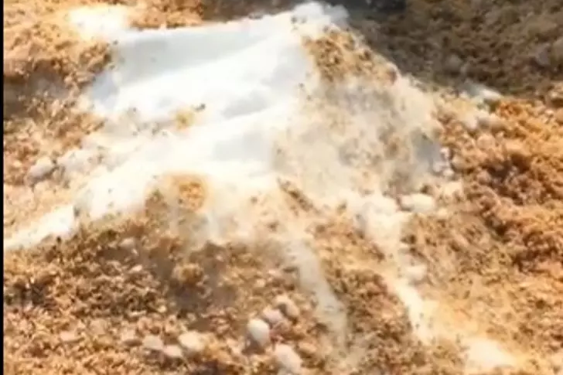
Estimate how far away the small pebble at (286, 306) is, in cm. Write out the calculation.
Endpoints: (276, 296), (299, 317)
Physical size ≈ 4.4 cm
Apparent size = √((299 − 276)² + (317 − 296)²) = 31 px
Focal length ≈ 1600 px
Depth = focal length × physical size ÷ apparent size = 1600 × 4.4 ÷ 31 = 227.1 cm
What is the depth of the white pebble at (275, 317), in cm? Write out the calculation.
Endpoints: (264, 308), (281, 323)
Physical size ≈ 3.3 cm
Apparent size = √((281 − 264)² + (323 − 308)²) = 23 px
Depth = focal length × physical size ÷ apparent size = 1600 × 3.3 ÷ 23 = 229.6 cm
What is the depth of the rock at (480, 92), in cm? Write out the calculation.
Endpoints: (463, 85), (499, 101)
Physical size ≈ 6.9 cm
Apparent size = √((499 − 463)² + (101 − 85)²) = 39 px
Depth = focal length × physical size ÷ apparent size = 1600 × 6.9 ÷ 39 = 283.1 cm
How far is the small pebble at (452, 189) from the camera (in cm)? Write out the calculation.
Endpoints: (438, 193), (463, 185)
Physical size ≈ 4.2 cm
Apparent size = √((463 − 438)² + (193 − 185)²) = 26 px
Depth = focal length × physical size ÷ apparent size = 1600 × 4.2 ÷ 26 = 258.5 cm
